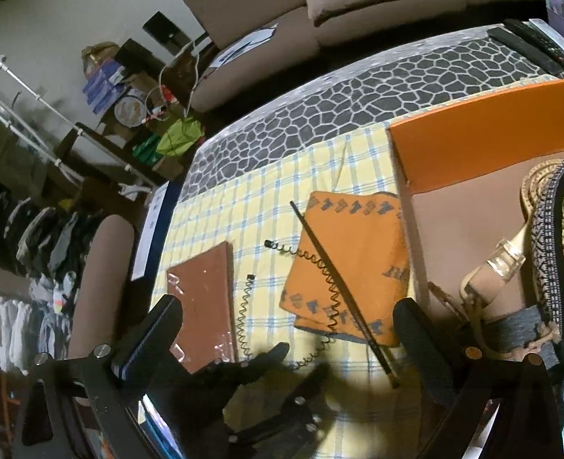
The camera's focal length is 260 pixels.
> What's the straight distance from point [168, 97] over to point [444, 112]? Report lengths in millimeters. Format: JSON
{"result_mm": 1534}
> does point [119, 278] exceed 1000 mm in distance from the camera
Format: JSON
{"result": false}
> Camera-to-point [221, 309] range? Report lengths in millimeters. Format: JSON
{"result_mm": 302}
